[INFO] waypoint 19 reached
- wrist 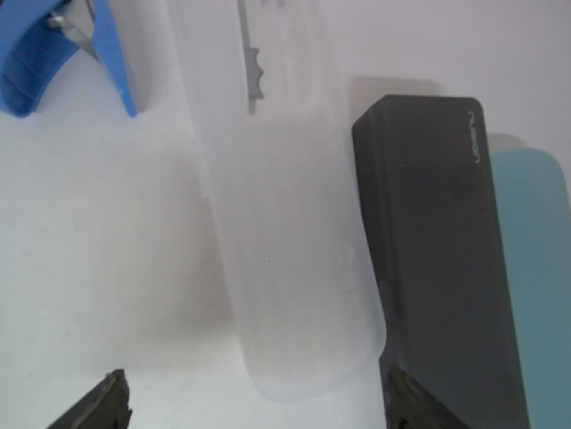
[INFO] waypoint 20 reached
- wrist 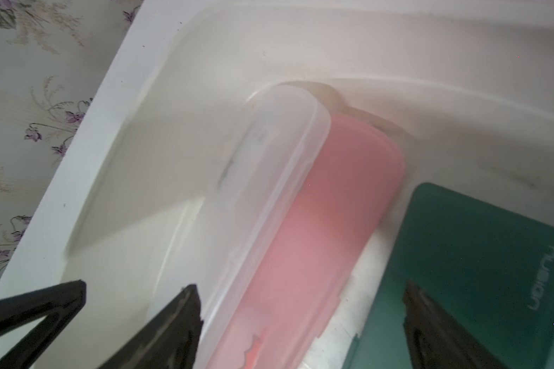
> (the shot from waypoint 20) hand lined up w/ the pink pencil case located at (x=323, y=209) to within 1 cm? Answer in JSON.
{"answer": false}
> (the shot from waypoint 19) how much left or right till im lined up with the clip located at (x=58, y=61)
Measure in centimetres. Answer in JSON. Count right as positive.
{"right_cm": -9.3}
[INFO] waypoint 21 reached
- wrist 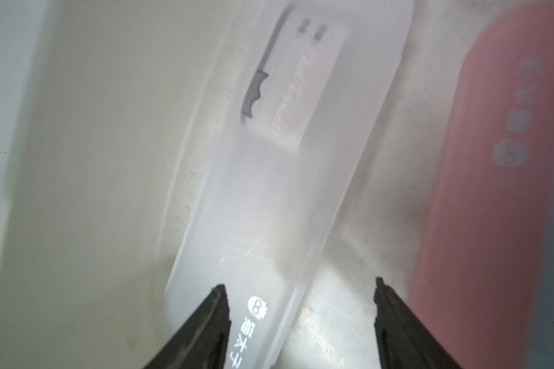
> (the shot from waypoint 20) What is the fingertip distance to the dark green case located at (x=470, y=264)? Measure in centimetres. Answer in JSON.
{"answer_cm": 8.4}
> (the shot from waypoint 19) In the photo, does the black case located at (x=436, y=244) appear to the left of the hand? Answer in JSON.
{"answer": false}
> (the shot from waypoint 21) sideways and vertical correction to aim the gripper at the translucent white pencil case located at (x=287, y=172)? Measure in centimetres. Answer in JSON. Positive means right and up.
{"right_cm": -1.0, "up_cm": 2.8}
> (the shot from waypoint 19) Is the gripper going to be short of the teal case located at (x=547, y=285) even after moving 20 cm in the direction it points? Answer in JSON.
{"answer": false}
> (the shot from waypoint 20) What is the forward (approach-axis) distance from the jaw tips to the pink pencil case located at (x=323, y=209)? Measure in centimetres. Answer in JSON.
{"answer_cm": 7.8}
